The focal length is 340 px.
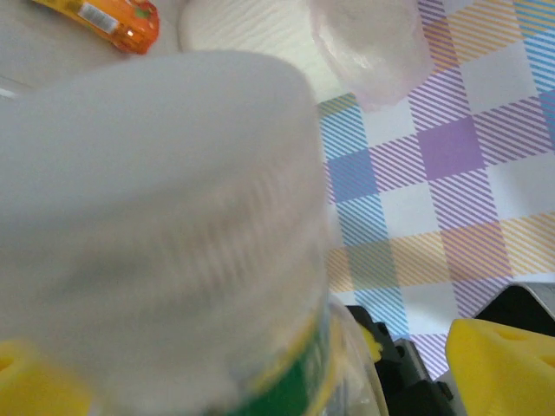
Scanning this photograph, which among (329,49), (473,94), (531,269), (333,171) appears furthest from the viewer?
(333,171)

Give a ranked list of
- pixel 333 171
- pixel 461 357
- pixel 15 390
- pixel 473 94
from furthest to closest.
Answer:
pixel 333 171 > pixel 473 94 > pixel 461 357 > pixel 15 390

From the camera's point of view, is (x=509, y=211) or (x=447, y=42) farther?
(x=447, y=42)

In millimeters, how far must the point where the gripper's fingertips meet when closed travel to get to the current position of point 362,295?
603

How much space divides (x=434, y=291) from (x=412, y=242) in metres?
0.09

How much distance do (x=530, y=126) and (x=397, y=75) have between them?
0.23m

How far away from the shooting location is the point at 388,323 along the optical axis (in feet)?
2.07

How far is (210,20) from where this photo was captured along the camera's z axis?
460mm

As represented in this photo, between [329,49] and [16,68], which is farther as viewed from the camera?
[329,49]

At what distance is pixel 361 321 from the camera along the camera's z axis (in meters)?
0.15

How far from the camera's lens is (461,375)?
88 mm

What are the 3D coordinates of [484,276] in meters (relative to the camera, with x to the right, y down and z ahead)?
(0.342, 0.108, 0.544)

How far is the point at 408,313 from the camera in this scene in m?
0.61

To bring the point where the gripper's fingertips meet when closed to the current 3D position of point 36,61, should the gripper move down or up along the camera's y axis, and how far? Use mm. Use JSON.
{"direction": "up", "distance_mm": 179}

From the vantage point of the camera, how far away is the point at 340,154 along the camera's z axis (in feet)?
2.21

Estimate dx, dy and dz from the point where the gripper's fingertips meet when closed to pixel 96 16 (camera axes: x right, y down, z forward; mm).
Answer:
(-181, -233, 253)

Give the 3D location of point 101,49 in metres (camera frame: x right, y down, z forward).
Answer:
(-0.197, -0.184, 0.389)

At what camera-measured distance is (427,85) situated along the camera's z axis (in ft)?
1.92

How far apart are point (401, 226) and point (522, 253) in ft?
0.60

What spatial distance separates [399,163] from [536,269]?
0.867 ft

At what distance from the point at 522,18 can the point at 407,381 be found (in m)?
0.60

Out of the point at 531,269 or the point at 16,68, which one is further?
the point at 531,269

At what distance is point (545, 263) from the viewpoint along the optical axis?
0.50 metres

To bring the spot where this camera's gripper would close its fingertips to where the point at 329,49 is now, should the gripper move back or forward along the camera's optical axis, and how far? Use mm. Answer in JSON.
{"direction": "forward", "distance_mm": 316}

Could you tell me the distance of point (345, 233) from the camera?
67.1 cm

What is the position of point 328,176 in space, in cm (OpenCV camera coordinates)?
(11.2, -6.6, 68.8)

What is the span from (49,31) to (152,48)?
133 mm
